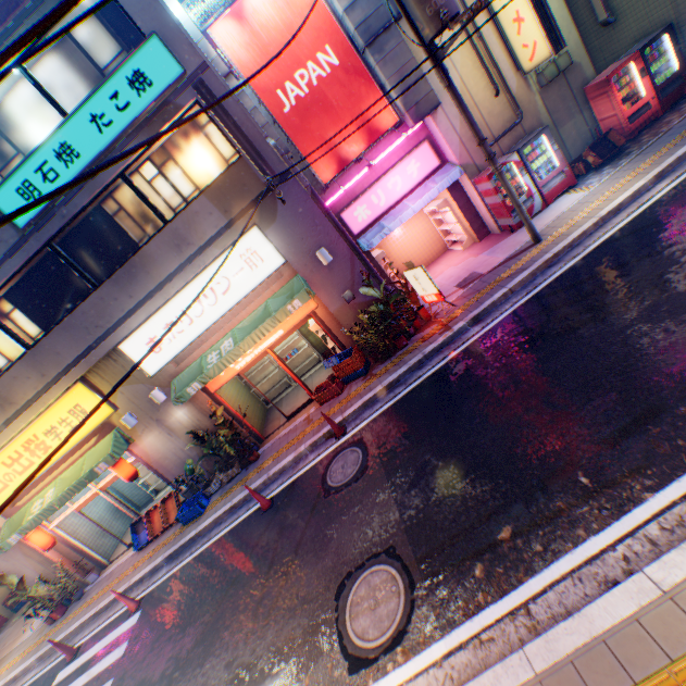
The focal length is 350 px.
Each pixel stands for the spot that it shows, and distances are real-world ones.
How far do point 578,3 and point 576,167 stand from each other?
580 centimetres

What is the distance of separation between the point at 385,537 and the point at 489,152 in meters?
9.21

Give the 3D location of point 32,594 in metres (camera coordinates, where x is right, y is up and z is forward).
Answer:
(-10.19, -8.22, 11.41)

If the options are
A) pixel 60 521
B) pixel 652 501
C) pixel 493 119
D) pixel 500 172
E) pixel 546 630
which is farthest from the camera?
pixel 60 521

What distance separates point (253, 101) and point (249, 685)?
546 inches

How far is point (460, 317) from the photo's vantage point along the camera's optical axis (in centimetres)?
945

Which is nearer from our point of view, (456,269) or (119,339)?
(119,339)

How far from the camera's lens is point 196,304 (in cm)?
1013

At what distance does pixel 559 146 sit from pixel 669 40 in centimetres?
357

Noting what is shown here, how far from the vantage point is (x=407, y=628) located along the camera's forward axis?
4521mm

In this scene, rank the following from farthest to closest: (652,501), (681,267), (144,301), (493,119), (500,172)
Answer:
1. (493,119)
2. (144,301)
3. (500,172)
4. (681,267)
5. (652,501)

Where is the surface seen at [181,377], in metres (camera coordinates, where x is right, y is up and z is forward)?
(-4.93, -1.05, 10.56)

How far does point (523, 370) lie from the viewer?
6.69 m

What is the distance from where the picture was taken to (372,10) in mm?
9541

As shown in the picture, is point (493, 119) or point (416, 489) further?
point (493, 119)

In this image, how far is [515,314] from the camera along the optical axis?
8240mm

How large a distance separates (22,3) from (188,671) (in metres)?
14.3

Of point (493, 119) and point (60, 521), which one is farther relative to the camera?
point (60, 521)

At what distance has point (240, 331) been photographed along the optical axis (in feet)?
33.5

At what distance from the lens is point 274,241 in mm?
9755

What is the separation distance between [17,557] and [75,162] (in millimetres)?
12938

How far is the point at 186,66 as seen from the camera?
8340 mm

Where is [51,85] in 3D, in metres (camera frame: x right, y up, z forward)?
(-7.28, 6.44, 8.64)
